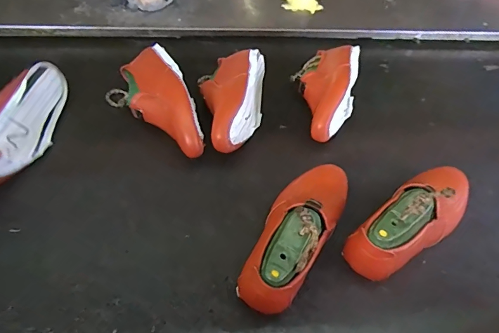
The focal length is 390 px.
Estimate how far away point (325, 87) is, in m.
0.699
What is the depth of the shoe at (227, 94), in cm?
69.8
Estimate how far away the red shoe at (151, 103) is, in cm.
67.4
